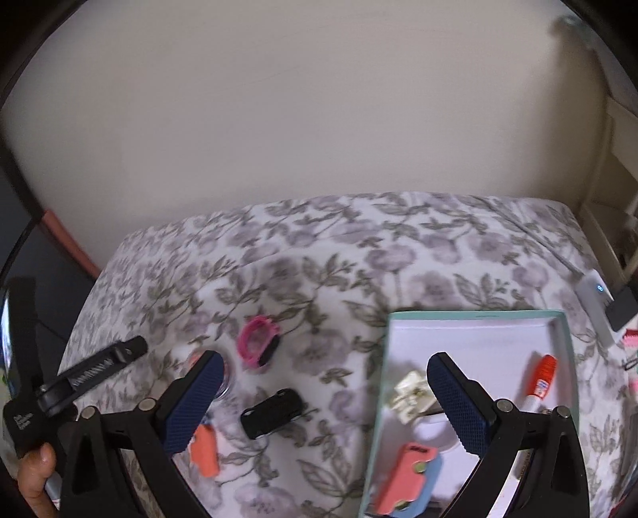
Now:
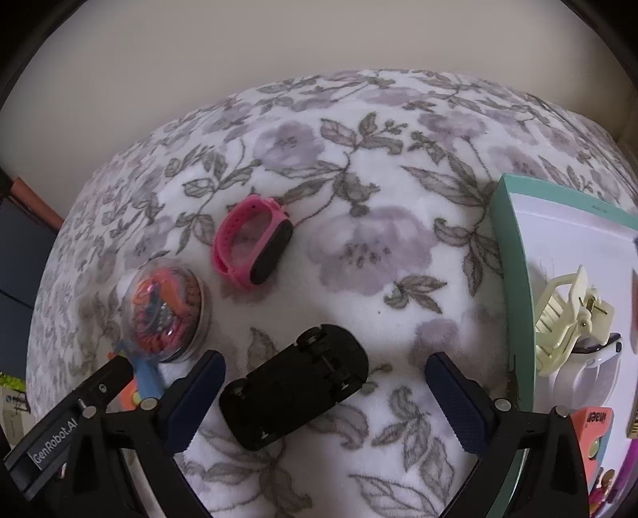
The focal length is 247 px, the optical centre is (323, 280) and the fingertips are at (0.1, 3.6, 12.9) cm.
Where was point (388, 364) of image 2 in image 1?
[318, 408]
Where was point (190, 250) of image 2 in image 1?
[223, 340]
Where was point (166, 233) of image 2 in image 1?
[206, 324]
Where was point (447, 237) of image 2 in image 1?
[359, 347]
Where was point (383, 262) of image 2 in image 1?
[322, 360]
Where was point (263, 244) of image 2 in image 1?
[264, 347]
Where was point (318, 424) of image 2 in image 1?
[284, 433]
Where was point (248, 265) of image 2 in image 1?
[257, 356]
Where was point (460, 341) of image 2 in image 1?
[355, 401]
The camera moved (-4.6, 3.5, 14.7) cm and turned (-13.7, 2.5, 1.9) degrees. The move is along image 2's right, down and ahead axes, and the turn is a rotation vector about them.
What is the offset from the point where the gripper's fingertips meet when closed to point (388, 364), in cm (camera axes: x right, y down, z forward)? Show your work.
Same point in image 1: (318, 408)
Lens distortion: large, but it has little effect on this depth
With the camera's turn undone = (318, 408) rotated by (13.7, -2.5, -1.9) degrees = (311, 341)
Shift in x = 311 - 388 = -77 px
Pixels from centre = 311 - 323 = -12 px
Depth = (focal length * move right - pixels from centre * move ahead) / shift = (247 * (-4.6) - (-12) * 14.7) / (-77) = (-1136.2 - (-176.4)) / (-77) = -959.8 / (-77) = 12.5 cm
Right of the camera ≈ 3.5 cm
Down from the camera ≈ 4.5 cm
From the fingertips = (right, down, depth) - fingertips = (3.5, 4.5, 12.5) - (0.1, 3.6, 12.9) = (3.4, 0.9, -0.4) cm
Between the fingers? maybe
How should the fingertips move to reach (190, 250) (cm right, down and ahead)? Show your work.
Same point in image 1: (223, 340)
Lens distortion: too large to triangulate
Depth by eye ≈ 17.5 cm
Right of the camera ≈ -10.6 cm
Down from the camera ≈ -2.4 cm
From the fingertips = (right, down, depth) - fingertips = (-10.6, -2.4, 17.5) - (0.1, 3.6, 12.9) = (-10.7, -6.0, 4.6) cm
Between the fingers? no
